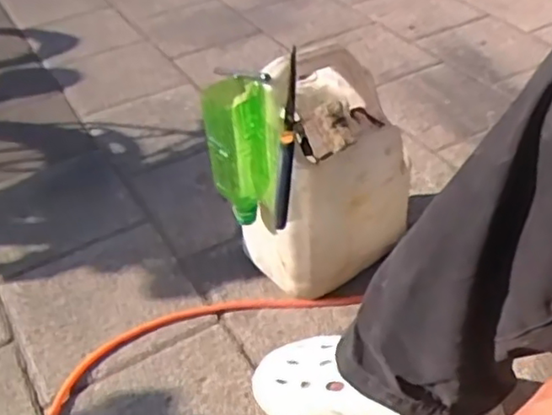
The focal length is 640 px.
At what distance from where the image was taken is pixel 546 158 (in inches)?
15.72

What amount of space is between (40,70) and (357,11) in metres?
0.853

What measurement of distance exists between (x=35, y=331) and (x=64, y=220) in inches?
10.15

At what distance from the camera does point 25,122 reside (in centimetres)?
141.4

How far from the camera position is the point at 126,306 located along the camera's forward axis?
908 mm

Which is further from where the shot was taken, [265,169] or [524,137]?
[265,169]

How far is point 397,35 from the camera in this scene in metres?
1.540

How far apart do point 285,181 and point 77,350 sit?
0.384 m

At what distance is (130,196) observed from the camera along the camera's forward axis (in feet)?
3.628

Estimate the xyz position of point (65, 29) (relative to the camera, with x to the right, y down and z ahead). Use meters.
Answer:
(-0.646, -0.547, 1.988)

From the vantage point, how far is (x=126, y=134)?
1.296 metres

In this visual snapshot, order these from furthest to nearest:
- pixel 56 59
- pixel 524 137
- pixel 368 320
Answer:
pixel 56 59 → pixel 368 320 → pixel 524 137

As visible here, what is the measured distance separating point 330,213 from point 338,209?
0.042 ft

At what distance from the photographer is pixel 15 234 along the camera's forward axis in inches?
42.83

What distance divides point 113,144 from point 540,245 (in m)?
0.989

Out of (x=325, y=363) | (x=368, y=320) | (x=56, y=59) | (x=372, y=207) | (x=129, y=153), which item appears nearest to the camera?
(x=368, y=320)

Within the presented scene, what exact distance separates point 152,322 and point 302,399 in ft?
0.876

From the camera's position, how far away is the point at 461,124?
46.91 inches

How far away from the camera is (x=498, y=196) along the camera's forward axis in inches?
16.54

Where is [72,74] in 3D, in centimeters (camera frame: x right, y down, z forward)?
(-52.5, -34.4, 167.6)

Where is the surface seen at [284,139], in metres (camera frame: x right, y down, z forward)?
(0.009, -0.072, 0.683)

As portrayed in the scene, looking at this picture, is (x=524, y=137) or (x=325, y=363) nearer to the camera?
(x=524, y=137)

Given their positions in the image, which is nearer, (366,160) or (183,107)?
(366,160)
